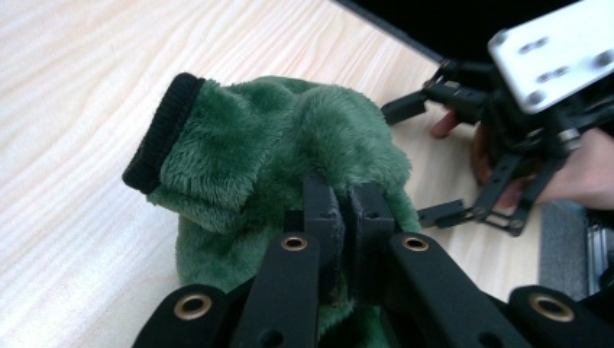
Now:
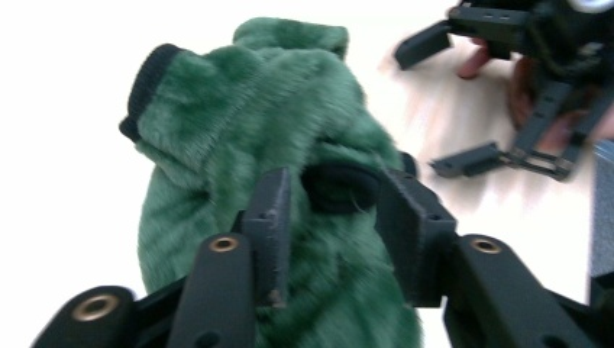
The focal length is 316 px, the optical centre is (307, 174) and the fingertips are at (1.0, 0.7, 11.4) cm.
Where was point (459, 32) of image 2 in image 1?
[434, 101]
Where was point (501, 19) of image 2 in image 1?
[467, 97]
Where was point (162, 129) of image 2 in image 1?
[190, 172]
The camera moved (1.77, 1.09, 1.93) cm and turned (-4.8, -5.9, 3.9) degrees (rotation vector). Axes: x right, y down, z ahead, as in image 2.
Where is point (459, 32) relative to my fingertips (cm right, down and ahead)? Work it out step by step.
Same point in image 1: (434, 101)
Lens distortion: small
Corrected for the turn = (434, 101) rotated by (4.8, 5.9, -3.9) degrees = (471, 58)
Disparity in y = 58 - 32 = 26 px
Pixels from centre = 58 - 174 = -116 px
Depth = (focal length · move down - pixels from centre · move ahead) / disparity = (316 · 1.09 - (-116) · 1.93) / 26 = (344.44 - (-223.88)) / 26 = 568.32 / 26 = 21.9 cm
Right of the camera ≈ 10.7 cm
Down from the camera ≈ -9.9 cm
From the fingertips = (right, down, depth) - fingertips = (10.7, -9.9, 21.9) - (1.0, 0.7, 11.4) = (9.7, -10.6, 10.5) cm
Between the fingers? no
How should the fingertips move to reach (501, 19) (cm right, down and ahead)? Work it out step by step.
Same point in image 1: (467, 97)
Lens distortion: small
Corrected for the turn = (467, 97) rotated by (4.8, 5.9, -3.9) degrees = (508, 50)
Disparity in y = 50 - 19 = 31 px
Pixels from centre = 50 - 174 = -124 px
Depth = (focal length · move down - pixels from centre · move ahead) / disparity = (316 · 1.09 - (-124) · 1.93) / 31 = (344.44 - (-239.32)) / 31 = 583.76 / 31 = 18.8 cm
Right of the camera ≈ 11.7 cm
Down from the camera ≈ -9.3 cm
From the fingertips = (right, down, depth) - fingertips = (11.7, -9.3, 18.8) - (1.0, 0.7, 11.4) = (10.7, -10.0, 7.4) cm
Between the fingers? no
